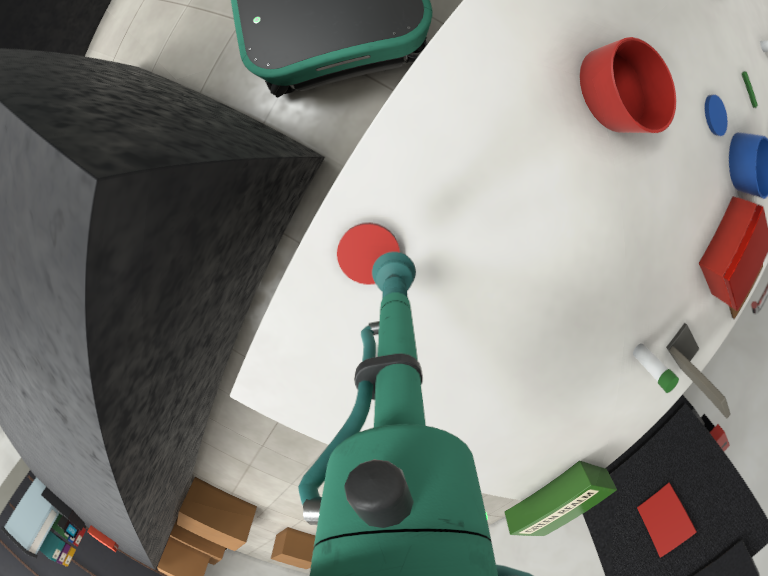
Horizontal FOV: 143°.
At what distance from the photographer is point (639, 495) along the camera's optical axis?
617 mm

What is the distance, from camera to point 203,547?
165.7 centimetres

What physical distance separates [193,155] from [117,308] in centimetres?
18.9

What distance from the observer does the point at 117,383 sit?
11.45 inches

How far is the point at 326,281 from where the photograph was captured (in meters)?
0.29

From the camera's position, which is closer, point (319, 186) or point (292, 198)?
point (292, 198)

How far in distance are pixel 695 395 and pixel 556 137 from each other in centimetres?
212.2

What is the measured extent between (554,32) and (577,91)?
6.2 centimetres

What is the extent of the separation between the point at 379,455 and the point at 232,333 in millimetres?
1142

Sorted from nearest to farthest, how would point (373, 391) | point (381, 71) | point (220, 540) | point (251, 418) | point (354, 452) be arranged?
1. point (354, 452)
2. point (373, 391)
3. point (381, 71)
4. point (251, 418)
5. point (220, 540)

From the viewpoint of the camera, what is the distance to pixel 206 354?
776 millimetres

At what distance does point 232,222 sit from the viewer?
1.583 ft

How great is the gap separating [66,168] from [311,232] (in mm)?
231

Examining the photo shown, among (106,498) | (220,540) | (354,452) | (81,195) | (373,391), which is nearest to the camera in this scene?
(354,452)

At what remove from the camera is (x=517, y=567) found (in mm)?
1466

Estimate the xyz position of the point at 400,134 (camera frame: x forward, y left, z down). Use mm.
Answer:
(234, -14, -127)

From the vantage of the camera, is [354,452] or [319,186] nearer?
[354,452]

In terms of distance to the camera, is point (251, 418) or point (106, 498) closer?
point (106, 498)

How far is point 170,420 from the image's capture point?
64.1 centimetres

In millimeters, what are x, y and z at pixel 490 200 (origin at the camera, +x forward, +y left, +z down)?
(255, -94, -78)

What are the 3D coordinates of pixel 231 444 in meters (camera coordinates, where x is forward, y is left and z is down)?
(1.533, 0.918, 0.942)

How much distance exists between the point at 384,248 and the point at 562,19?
290 millimetres

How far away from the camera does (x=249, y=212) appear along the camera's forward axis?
542mm
